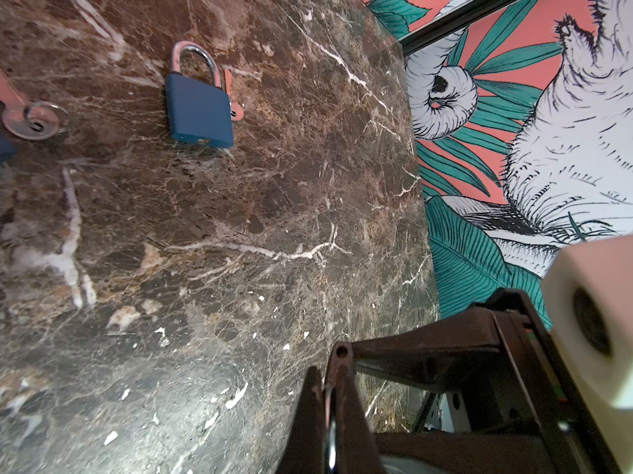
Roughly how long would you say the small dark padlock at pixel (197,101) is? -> 7.2 cm
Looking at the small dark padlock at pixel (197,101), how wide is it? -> 4.3 cm
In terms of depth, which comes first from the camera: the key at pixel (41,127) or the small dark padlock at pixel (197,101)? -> the key
